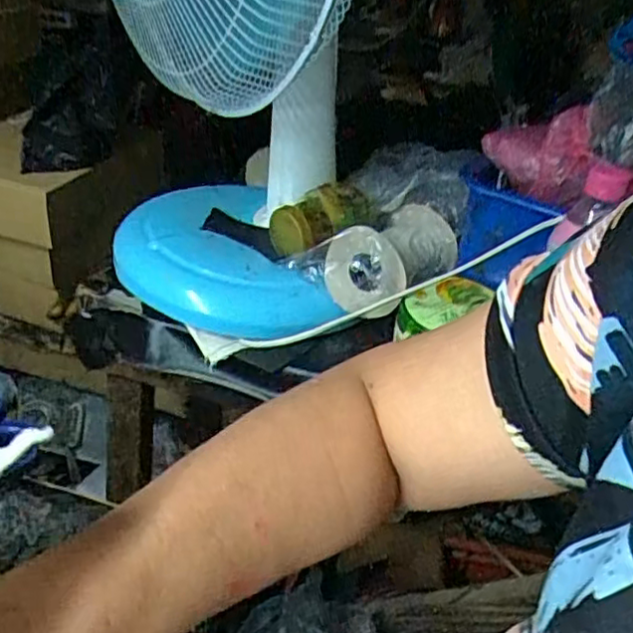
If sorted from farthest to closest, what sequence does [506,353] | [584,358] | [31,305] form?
[31,305], [506,353], [584,358]

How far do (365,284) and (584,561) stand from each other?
394mm

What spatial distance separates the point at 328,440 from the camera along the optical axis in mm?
323

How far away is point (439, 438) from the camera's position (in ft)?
1.026

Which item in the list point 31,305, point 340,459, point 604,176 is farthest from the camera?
point 31,305

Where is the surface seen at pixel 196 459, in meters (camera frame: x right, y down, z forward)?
(-0.055, 0.066, 0.307)

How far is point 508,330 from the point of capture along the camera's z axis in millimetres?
281

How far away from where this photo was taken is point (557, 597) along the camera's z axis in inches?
9.77

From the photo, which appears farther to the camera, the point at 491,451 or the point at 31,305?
the point at 31,305

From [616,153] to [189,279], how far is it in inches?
15.53

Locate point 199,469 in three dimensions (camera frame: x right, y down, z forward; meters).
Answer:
(-0.053, 0.069, 0.302)

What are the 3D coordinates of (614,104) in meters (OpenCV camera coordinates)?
(0.259, -0.185, 0.582)

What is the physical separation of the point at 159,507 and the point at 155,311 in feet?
1.264

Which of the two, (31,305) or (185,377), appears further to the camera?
(31,305)

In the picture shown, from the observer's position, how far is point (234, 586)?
28.4cm

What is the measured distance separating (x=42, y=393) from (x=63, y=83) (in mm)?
449

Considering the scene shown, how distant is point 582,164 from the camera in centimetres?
60.0

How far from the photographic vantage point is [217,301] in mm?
633

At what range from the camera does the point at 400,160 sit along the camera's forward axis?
2.581 feet

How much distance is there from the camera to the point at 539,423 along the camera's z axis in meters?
0.273

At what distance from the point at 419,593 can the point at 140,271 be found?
21.37 inches

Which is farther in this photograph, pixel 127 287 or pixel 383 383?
pixel 127 287

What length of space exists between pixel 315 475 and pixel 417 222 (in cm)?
41.1
